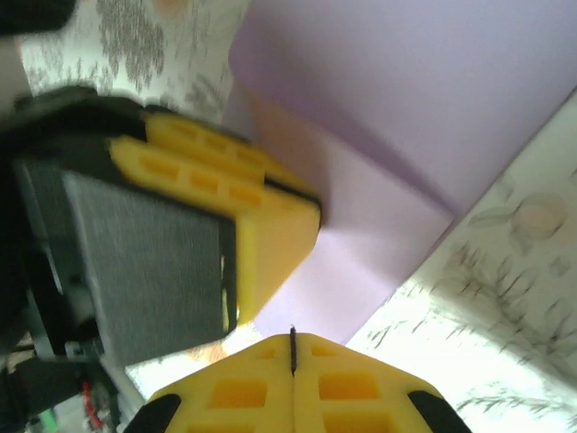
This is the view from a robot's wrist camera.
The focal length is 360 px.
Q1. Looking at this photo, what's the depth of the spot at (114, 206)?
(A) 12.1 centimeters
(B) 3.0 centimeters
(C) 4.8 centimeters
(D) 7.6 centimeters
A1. (D) 7.6 centimeters

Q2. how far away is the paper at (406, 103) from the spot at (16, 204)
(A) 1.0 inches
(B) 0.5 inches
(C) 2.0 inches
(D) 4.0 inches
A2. (D) 4.0 inches

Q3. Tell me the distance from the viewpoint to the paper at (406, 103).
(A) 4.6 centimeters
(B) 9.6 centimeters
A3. (B) 9.6 centimeters

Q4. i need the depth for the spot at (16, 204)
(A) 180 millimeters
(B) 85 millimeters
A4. (B) 85 millimeters

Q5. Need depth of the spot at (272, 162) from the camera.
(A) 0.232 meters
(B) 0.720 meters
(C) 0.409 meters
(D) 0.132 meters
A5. (D) 0.132 meters

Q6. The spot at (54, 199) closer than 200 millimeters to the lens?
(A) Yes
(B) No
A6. (A) Yes

